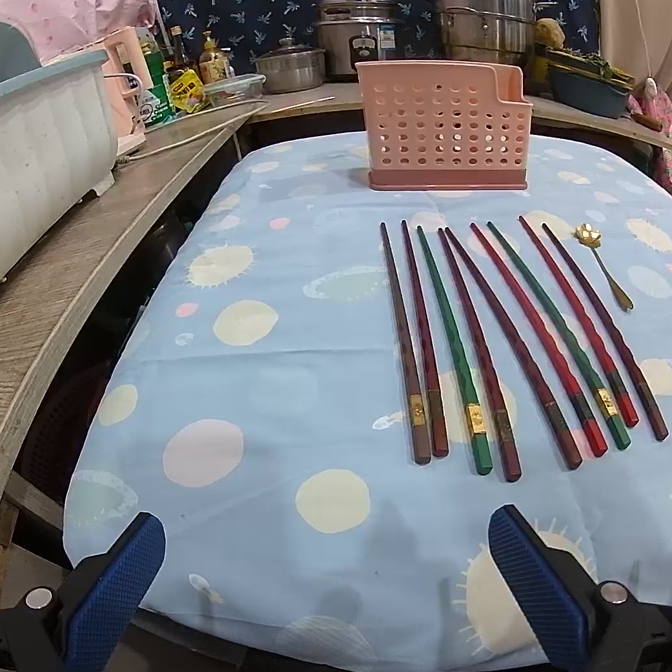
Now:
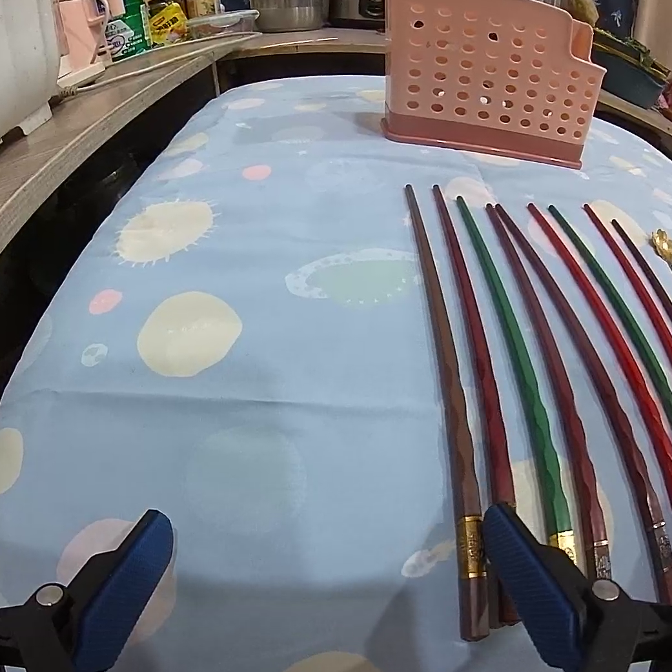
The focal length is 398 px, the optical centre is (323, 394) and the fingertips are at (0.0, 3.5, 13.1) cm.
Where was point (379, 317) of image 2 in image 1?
[361, 304]
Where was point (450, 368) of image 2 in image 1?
[404, 327]
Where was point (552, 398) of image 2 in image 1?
[470, 338]
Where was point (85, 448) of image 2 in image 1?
[183, 387]
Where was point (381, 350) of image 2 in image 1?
[362, 321]
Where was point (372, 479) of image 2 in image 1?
[356, 383]
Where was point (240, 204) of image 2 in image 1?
[270, 246]
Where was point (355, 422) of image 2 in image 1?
[347, 357]
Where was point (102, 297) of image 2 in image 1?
[183, 307]
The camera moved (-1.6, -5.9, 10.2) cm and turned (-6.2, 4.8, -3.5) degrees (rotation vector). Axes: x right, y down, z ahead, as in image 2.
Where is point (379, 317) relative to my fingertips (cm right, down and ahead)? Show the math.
Same point in image 1: (361, 304)
Lens distortion: small
With the camera's turn undone = (361, 304) rotated by (6.2, -4.8, 3.5) degrees = (335, 260)
Shift in y = 260 - 317 = -57 px
Pixels from centre = 260 - 394 = -134 px
Depth = (focal length * move down - pixels from centre * move ahead) / shift = (398 * (-5.9) - (-134) * 10.2) / (-57) = (-2348.2 - (-1366.8)) / (-57) = -981.4 / (-57) = 17.2 cm
Right of the camera = (x - centre x) * depth / focal length = (379 - 323) * 17.2 / 398 = 2.4 cm
Down from the camera = (y - centre y) * depth / focal length = (317 - 394) * 17.2 / 398 = -3.3 cm
Offset = (right, down, depth) - fingertips = (2.4, -3.3, 17.2) - (0.0, 3.5, 13.1) = (2.4, -6.8, 4.1) cm
Between the fingers? no
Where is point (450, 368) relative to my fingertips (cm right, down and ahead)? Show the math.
Same point in image 1: (404, 327)
Lens distortion: small
With the camera's turn undone = (404, 327) rotated by (6.2, -4.8, 3.5) degrees = (377, 287)
Shift in y = 287 - 368 = -81 px
Pixels from centre = 287 - 394 = -107 px
Depth = (focal length * move down - pixels from centre * move ahead) / shift = (398 * (-5.9) - (-107) * 10.2) / (-81) = (-2348.2 - (-1091.4)) / (-81) = -1256.8 / (-81) = 15.5 cm
Right of the camera ≈ 5.2 cm
Down from the camera ≈ -1.0 cm
Offset = (right, down, depth) - fingertips = (5.2, -1.0, 15.5) - (0.0, 3.5, 13.1) = (5.2, -4.5, 2.4) cm
Between the fingers? no
